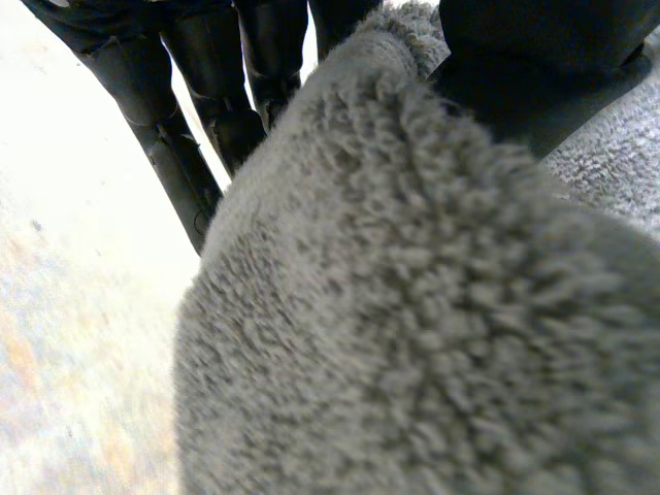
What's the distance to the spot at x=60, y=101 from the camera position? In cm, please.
59.4 cm

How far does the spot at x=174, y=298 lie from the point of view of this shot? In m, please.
0.526 m

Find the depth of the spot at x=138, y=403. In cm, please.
47.5 cm

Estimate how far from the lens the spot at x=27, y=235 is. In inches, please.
20.5 in

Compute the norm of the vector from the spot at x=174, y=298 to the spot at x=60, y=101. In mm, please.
352 mm

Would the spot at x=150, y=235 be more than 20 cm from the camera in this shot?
Yes

